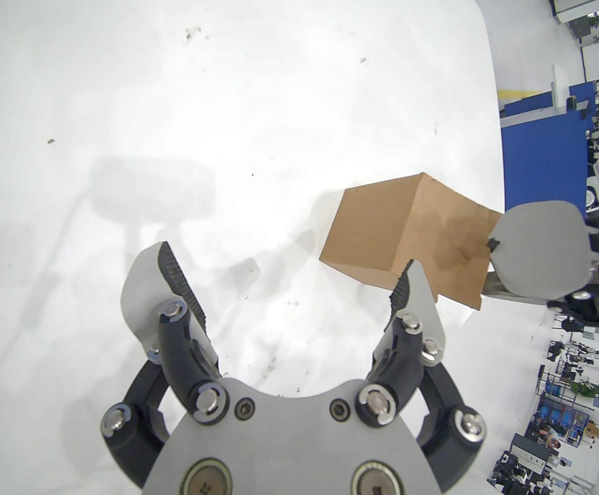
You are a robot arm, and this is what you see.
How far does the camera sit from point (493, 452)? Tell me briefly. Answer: Seen from the camera, point (493, 452) lies at a depth of 157.3 inches.
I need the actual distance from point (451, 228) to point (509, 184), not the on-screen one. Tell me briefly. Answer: Point (451, 228) and point (509, 184) sit about 40.8 inches from each other.
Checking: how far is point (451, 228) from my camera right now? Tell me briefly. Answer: From where the picture was taken, point (451, 228) is about 6.5 inches away.
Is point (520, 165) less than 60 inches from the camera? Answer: Yes.
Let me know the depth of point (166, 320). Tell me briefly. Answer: In this image, the depth of point (166, 320) is roughly 2.8 inches.
